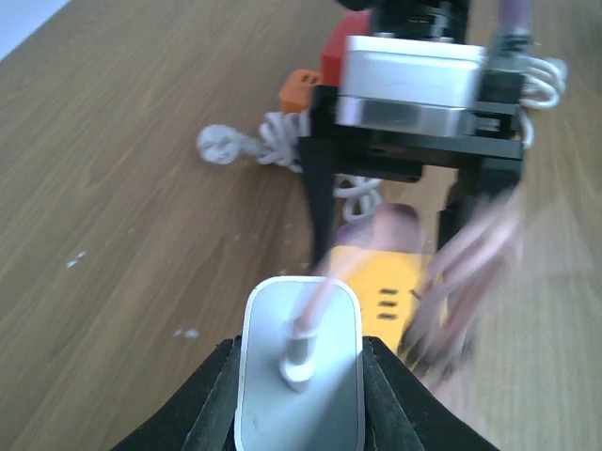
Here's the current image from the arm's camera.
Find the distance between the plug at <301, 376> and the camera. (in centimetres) 7.7 centimetres
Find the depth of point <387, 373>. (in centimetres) 7.3 centimetres
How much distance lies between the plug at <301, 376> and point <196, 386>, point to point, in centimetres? 2.1 centimetres
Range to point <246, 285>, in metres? 0.285 metres
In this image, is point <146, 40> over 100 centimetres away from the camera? No
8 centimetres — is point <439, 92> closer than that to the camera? No
